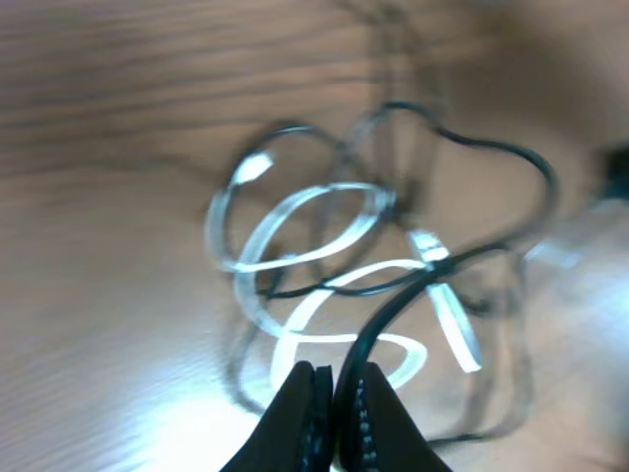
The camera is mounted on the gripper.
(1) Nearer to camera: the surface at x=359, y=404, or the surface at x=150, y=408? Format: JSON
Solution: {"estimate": "surface at x=359, y=404"}
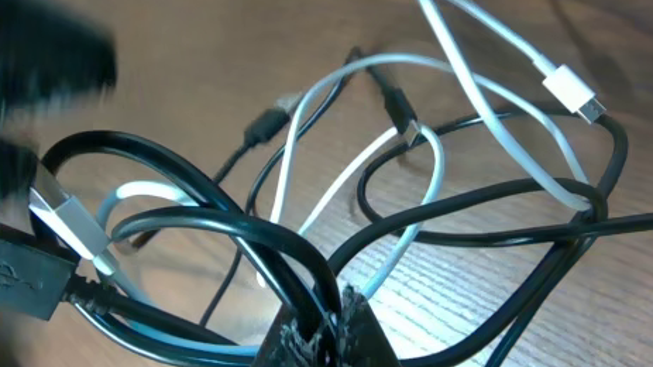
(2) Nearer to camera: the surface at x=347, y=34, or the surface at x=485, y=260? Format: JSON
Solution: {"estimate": "surface at x=485, y=260"}
